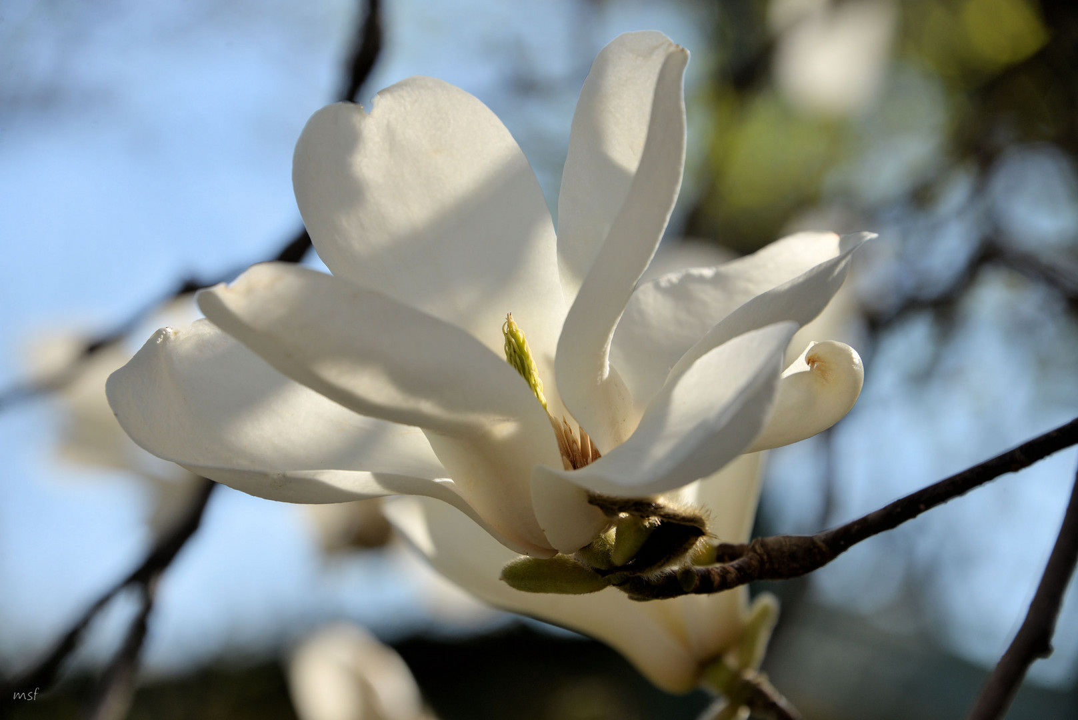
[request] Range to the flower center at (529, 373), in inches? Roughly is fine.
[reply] 8 in
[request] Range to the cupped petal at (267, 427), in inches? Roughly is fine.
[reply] 8 in
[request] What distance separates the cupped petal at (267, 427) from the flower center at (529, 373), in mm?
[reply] 46 mm
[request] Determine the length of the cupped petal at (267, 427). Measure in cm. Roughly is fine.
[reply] 8 cm
